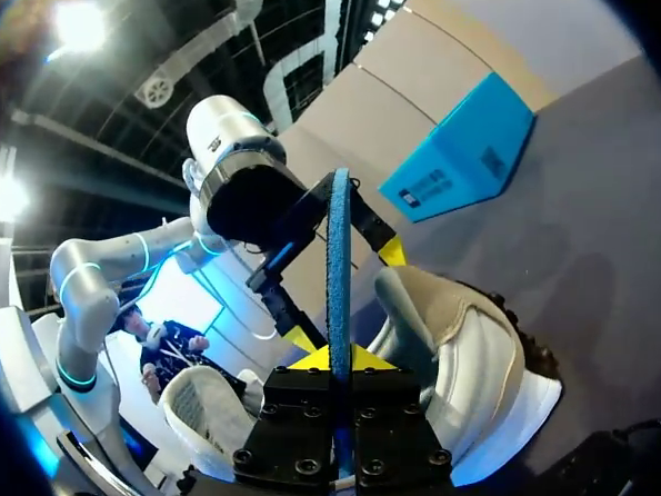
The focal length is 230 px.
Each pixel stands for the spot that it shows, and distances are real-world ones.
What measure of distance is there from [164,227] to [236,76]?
4.912 m

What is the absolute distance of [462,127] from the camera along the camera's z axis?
28.7 cm

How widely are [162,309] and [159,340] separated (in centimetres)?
57.5

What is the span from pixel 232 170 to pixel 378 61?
2205 mm

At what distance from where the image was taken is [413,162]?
0.409m

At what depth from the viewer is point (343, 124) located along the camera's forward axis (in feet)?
6.030

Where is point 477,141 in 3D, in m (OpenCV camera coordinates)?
(0.228, -0.172, 0.289)

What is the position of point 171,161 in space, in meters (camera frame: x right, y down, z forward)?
(-3.630, -1.990, 4.167)

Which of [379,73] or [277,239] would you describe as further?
[379,73]

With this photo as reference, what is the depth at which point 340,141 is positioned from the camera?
1.878 meters

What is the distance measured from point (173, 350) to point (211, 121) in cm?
144.0

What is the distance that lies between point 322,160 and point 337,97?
63.3 centimetres

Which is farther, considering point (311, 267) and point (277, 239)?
point (311, 267)

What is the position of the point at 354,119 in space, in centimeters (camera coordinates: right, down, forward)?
(19.8, -111.9, 181.0)

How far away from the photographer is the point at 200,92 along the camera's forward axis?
3370 millimetres

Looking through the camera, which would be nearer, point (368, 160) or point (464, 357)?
point (464, 357)

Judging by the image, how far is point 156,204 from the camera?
4299 mm

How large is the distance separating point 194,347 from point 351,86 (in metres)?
2.390

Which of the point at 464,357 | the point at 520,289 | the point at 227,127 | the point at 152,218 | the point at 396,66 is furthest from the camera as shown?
the point at 152,218

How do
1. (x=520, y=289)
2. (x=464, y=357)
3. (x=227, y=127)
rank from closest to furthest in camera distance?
1. (x=464, y=357)
2. (x=520, y=289)
3. (x=227, y=127)

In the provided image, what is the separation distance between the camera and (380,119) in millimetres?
1772

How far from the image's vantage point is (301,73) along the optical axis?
449.6cm

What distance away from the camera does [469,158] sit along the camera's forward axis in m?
0.292
